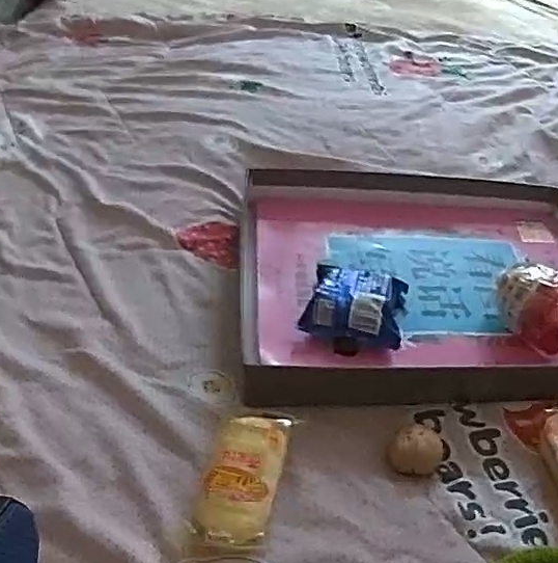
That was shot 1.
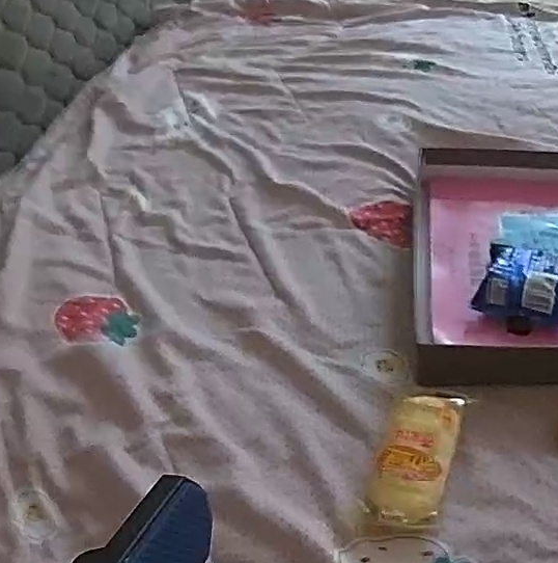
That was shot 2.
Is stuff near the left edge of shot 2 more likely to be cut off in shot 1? yes
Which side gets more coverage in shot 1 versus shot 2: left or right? right
